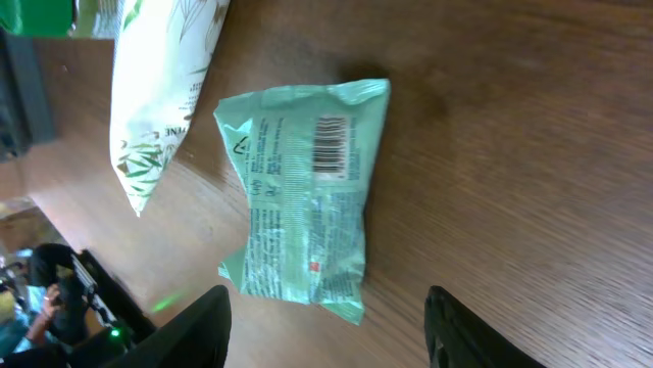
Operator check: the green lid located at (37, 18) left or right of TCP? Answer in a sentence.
With the gripper as reference, the green lid located at (37, 18) sits to the left.
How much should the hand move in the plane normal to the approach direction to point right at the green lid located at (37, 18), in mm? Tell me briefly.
Go 145mm left and 78mm up.
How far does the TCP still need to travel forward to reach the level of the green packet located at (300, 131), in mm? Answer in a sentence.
For the fingertips to be even with the green packet located at (300, 131), the arm must advance 62mm.
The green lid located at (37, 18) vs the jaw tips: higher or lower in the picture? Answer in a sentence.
In the picture, the green lid located at (37, 18) appears higher than the jaw tips.
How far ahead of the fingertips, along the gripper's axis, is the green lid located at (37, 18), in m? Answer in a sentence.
Counting only the direction the gripper points, the green lid located at (37, 18) is ahead of the jaw tips by 0.112m.
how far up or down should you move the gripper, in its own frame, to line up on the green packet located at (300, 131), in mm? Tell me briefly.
Shift 34mm up.
